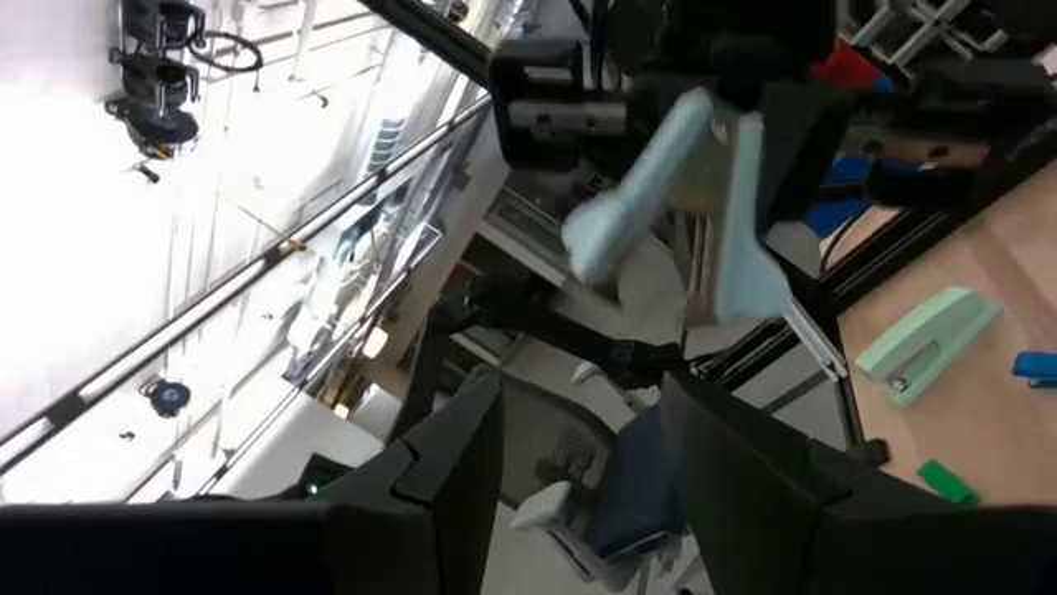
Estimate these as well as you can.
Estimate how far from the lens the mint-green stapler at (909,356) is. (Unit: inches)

19.3 inches.

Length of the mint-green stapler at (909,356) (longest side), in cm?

11.2 centimeters.

